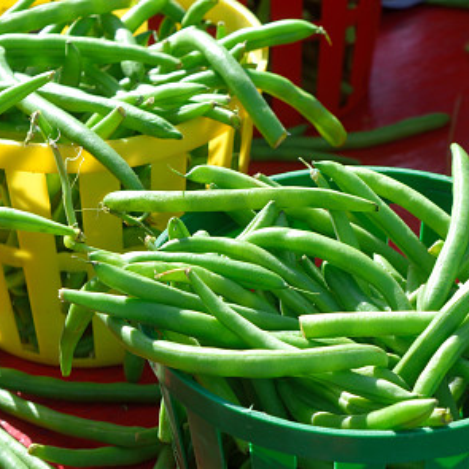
> Next: overall length of the green bean at (244, 356).
(A) 123 mm
(B) 237 mm
A
> Let me know the depth of the basket rim at (418, 433).
(A) 459 mm
(B) 643 mm
(C) 328 mm
(D) 901 mm
B
